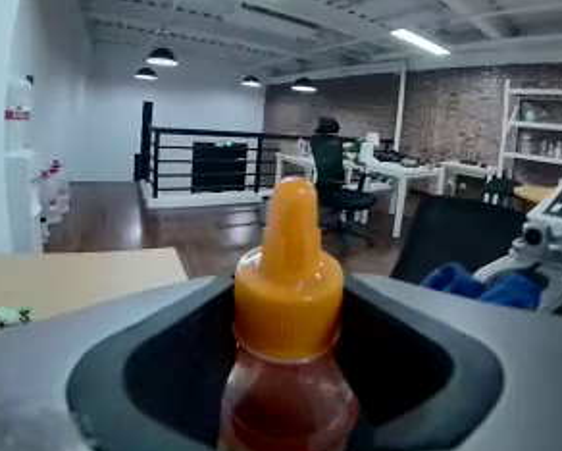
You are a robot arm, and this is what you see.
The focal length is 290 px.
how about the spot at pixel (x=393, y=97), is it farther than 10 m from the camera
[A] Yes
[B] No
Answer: B
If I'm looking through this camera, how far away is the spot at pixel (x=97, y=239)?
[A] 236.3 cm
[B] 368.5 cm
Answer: A
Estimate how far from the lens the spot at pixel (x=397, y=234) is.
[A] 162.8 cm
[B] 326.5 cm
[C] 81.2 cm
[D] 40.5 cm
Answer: B
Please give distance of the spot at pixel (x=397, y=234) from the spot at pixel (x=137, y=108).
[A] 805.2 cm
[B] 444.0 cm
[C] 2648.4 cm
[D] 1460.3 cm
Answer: B
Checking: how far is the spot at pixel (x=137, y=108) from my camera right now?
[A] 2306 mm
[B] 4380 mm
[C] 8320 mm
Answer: B
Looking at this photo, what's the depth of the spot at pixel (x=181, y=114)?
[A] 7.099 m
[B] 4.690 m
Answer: B
